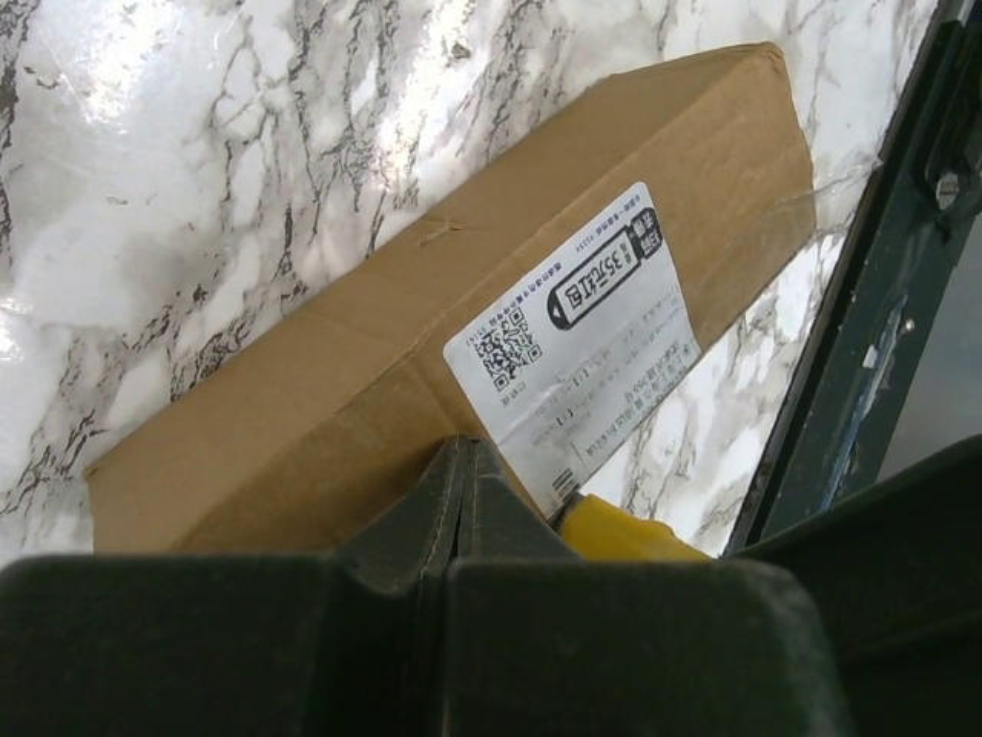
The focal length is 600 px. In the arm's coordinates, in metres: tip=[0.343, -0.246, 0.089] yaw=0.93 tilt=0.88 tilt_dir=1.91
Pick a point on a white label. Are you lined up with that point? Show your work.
White label: at (563, 364)
Going straight down, the gripper lands at: (360, 400)
Gap right in the picture ≈ 0.027 m
Gap up in the picture ≈ 0.020 m
Picture right, in the arm's axes = (cos(yaw), sin(yaw)) = (cos(0.93), sin(0.93)) = (0.598, 0.802)
Picture up, in the arm's axes = (-sin(yaw), cos(yaw)) = (-0.802, 0.598)
Move = gap right · picture right + gap up · picture up = 0.027 · (0.598, 0.802) + 0.020 · (-0.802, 0.598) = (0.000, 0.034) m
Target = tip + move = (0.343, -0.246) + (0.000, 0.034) = (0.343, -0.212) m
Length of the move = √(0.000² + 0.034²) = 0.034 m
Lined up (within 0.02 m)? 0.034 ≥ 0.02, so no
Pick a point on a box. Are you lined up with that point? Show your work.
Box: at (322, 423)
Going straight down, the gripper lands at: (360, 400)
Gap right in the picture ≈ -0.037 m
Gap up in the picture ≈ 0.015 m, after correcting for the viewing angle (in raw pixels, the point is below the landing spot)
Picture right, in the arm's axes = (cos(yaw), sin(yaw)) = (cos(0.93), sin(0.93)) = (0.598, 0.802)
Picture up, in the arm's axes = (-sin(yaw), cos(yaw)) = (-0.802, 0.598)
Move = gap right · picture right + gap up · picture up = -0.037 · (0.598, 0.802) + 0.015 · (-0.802, 0.598) = (-0.034, -0.021) m
Target = tip + move = (0.343, -0.246) + (-0.034, -0.021) = (0.309, -0.267) m
Length of the move = √((-0.034)² + (-0.021)²) = 0.040 m
Lined up (within 0.02 m)? 0.040 ≥ 0.02, so no
